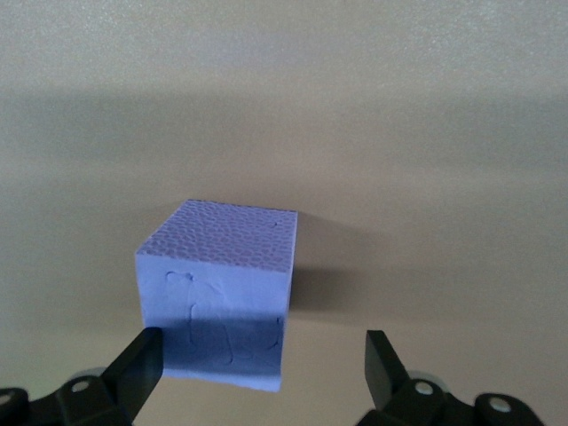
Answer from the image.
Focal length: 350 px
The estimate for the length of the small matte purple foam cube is 3.2in.
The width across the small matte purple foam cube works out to 2.3in.
